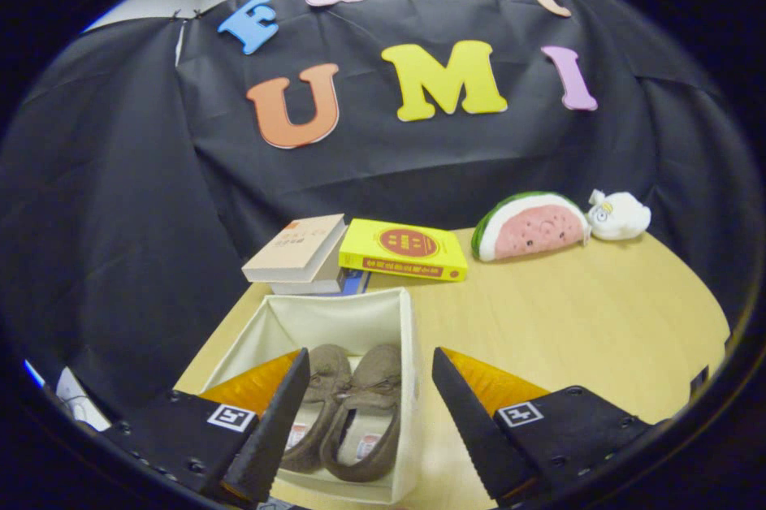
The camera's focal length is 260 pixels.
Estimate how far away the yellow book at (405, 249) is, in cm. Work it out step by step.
True span: about 26.6 cm
Edge pixels: (342, 241), (465, 257)
Apparent span = sqrt((465 - 342)^2 + (257 - 241)^2) = 124 px
Depth = focal length * true span / apparent span = 260 * 26.6 / 124 = 55.8 cm
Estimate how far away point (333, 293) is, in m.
0.523
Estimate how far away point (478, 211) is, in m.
0.837
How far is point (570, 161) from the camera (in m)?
0.706
